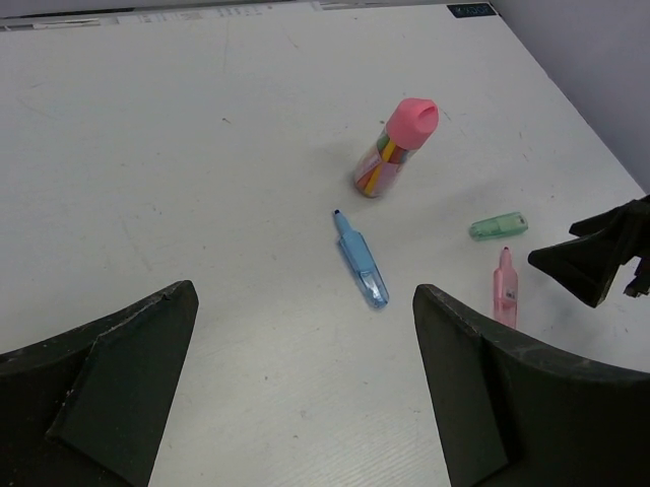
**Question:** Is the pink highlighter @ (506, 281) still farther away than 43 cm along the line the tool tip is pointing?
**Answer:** no

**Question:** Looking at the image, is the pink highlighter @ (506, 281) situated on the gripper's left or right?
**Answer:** My answer: right.

